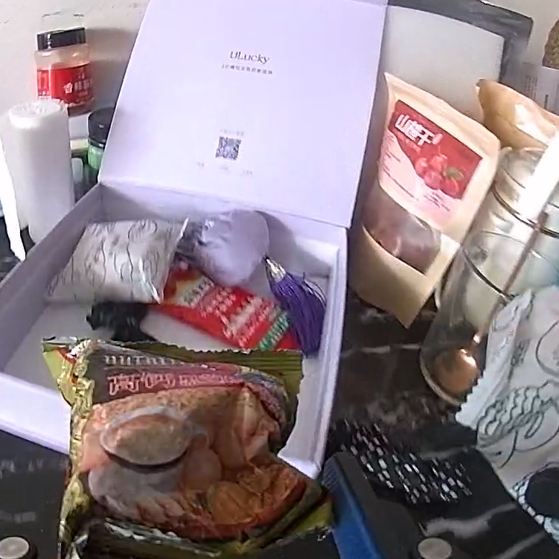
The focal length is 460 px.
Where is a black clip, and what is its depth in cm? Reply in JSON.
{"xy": [115, 320], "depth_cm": 35.9}
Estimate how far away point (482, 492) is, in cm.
30.2
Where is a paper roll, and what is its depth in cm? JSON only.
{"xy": [30, 167], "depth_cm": 39.3}
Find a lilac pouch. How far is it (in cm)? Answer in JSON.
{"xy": [231, 242], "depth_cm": 39.9}
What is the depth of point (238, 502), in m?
0.094
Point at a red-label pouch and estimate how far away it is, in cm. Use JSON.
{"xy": [424, 182], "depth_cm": 34.6}
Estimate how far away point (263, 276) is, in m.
0.433
